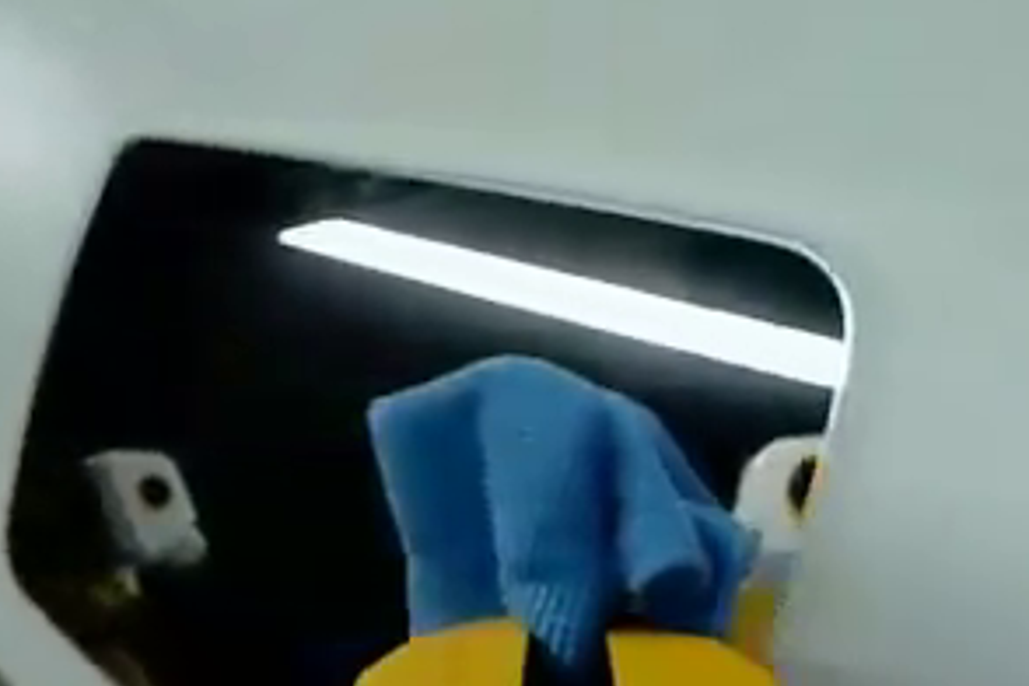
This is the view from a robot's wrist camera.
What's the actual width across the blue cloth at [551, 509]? 1.9 in.
